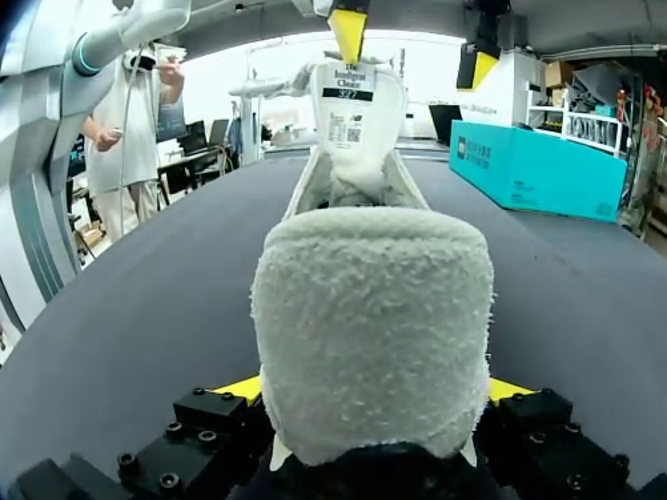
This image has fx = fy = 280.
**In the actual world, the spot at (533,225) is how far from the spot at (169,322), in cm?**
Approximately 46.1 cm.

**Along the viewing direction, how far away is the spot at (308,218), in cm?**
Roughly 6.3 cm from the viewpoint.

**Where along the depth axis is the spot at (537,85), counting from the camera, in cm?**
The camera is 324.4 cm from the spot at (537,85).

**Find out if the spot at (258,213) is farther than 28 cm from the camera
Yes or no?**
Yes.

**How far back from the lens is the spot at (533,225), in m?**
Looks like 0.337 m.

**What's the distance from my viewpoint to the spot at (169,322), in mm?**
Somewhere near 196 mm.

